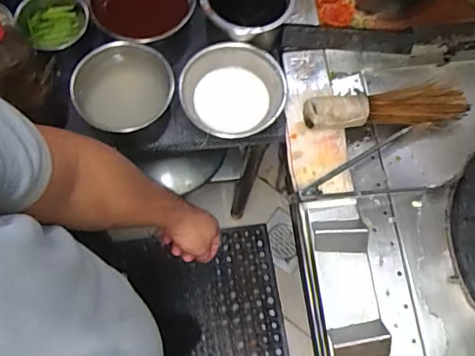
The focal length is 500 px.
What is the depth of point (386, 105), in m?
0.830
